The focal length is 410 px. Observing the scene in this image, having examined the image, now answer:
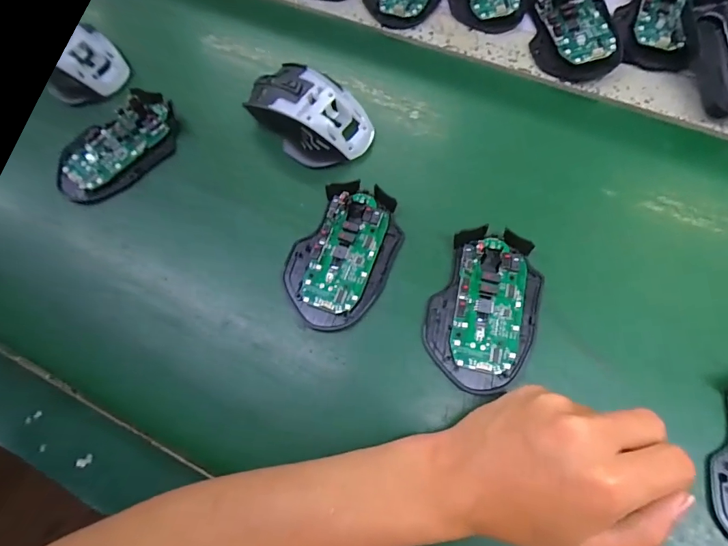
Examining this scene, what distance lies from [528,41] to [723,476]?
0.373m

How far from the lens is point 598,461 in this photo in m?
0.180

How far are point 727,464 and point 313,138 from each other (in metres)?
0.360

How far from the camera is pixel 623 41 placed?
0.366 meters

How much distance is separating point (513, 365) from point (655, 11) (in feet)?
1.152

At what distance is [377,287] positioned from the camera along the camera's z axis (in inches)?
12.01

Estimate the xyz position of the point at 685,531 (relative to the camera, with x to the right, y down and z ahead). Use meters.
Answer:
(0.192, 0.155, 0.244)

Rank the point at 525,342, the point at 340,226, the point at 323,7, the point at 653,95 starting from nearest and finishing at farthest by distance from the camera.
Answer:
the point at 525,342
the point at 340,226
the point at 653,95
the point at 323,7

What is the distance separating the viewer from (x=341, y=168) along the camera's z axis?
35.1 centimetres

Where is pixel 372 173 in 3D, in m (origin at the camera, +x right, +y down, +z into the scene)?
(0.007, -0.087, 0.356)

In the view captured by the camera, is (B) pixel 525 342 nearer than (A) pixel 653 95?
Yes

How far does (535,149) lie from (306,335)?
0.835 ft

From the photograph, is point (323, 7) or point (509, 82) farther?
point (323, 7)

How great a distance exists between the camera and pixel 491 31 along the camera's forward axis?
390 millimetres

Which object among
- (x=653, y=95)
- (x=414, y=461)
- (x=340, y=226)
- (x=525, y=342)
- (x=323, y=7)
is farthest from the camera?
(x=323, y=7)

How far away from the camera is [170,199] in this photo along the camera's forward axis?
366 mm

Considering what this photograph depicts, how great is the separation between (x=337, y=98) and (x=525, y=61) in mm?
183

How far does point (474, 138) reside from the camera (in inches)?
14.48

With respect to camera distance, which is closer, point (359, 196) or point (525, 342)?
point (525, 342)

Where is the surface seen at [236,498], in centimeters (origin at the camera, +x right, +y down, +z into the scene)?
(-6.7, 11.8, 21.4)

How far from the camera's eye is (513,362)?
0.912ft

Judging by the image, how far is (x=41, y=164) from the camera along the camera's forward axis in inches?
17.99

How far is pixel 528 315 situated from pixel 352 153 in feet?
0.623
